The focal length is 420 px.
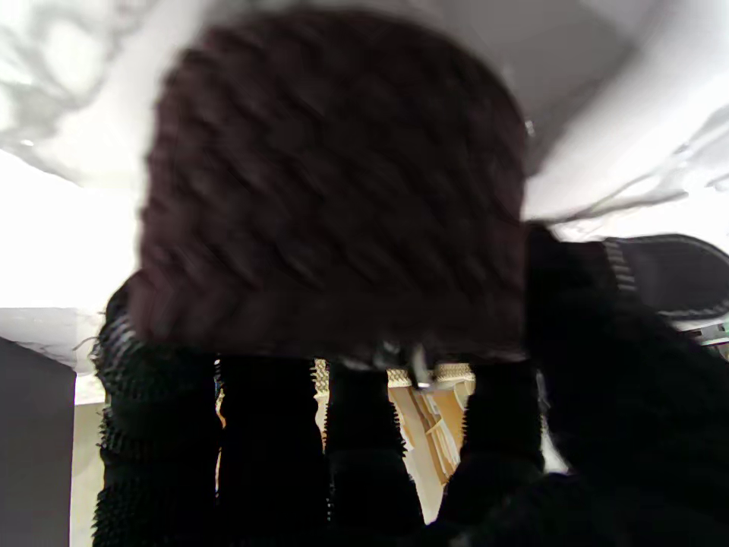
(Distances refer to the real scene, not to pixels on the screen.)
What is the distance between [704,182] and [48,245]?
7.55 inches

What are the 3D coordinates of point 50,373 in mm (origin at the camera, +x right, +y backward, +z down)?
(-166, -216, 53)

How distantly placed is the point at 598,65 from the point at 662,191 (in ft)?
0.263

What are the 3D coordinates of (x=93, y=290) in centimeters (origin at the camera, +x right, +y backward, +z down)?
(-9.0, -13.7, 0.6)

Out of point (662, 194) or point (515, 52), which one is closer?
point (515, 52)

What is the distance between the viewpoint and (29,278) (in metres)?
0.121

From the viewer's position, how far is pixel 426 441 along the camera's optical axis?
92.9 centimetres

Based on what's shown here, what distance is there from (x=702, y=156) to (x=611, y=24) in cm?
7.3

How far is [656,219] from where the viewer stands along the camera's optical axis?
15.7 centimetres

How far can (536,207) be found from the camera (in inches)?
5.08

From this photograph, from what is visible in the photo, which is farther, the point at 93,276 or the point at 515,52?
the point at 93,276

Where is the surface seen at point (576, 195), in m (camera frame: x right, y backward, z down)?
(0.064, -0.125, -0.023)

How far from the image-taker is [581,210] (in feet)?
0.452

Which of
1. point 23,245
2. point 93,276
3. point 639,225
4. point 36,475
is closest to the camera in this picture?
point 23,245

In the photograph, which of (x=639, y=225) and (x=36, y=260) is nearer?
(x=36, y=260)

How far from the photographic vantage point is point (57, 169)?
0.255 feet

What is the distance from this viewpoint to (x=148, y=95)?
0.064 m

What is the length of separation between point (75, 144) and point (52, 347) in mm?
171

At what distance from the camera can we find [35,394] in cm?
19.7

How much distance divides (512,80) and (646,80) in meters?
0.029

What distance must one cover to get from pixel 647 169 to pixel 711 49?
4.7 centimetres

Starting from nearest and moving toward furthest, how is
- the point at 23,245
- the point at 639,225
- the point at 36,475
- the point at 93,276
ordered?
the point at 23,245, the point at 93,276, the point at 639,225, the point at 36,475

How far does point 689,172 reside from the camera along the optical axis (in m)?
0.122
